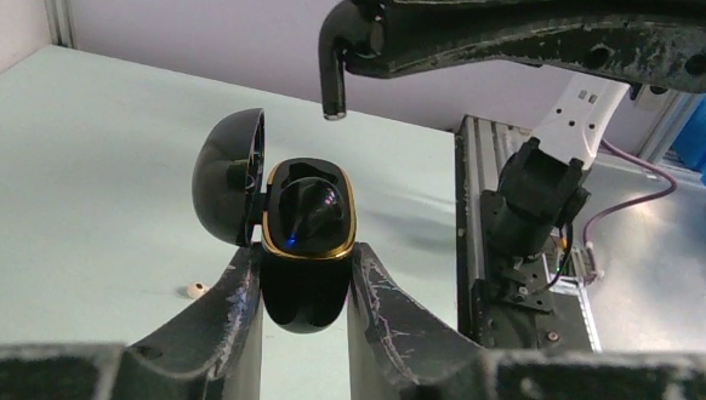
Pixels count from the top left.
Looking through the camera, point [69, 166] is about 63.0 cm away.
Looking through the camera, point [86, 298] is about 49.1 cm away.
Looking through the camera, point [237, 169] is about 11.4 cm away.
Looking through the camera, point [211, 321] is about 8.9 cm away.
